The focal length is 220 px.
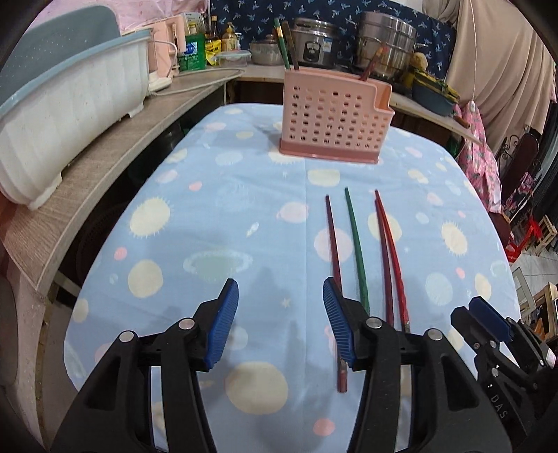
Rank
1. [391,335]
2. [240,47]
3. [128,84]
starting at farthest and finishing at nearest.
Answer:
[240,47]
[128,84]
[391,335]

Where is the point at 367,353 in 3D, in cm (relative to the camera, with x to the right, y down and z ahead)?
(3.2, 4.7, 6.4)

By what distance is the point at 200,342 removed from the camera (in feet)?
0.23

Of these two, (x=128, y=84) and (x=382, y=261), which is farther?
(x=128, y=84)

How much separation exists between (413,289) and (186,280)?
25.3cm

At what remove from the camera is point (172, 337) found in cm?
6.6

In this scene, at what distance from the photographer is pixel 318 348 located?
171 millimetres

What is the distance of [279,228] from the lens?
0.25m

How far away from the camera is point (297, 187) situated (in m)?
0.30

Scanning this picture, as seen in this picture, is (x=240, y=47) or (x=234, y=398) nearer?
(x=234, y=398)

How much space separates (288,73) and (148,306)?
0.34 metres

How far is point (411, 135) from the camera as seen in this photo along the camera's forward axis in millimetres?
476

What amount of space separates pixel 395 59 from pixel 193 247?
1.02 metres

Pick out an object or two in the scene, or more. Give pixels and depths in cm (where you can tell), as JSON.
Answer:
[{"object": "pink perforated utensil holder", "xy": [331, 115], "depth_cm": 29.0}, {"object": "blue patterned tablecloth", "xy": [223, 216], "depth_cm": 25.9}, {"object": "wooden counter", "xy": [104, 163], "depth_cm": 22.7}, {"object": "rice cooker", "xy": [314, 41]}]

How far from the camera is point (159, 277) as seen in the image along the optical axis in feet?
0.67

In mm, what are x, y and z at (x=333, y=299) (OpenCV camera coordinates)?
(27, 37, 101)

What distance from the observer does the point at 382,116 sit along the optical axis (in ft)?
0.94

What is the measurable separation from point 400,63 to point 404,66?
0.128ft
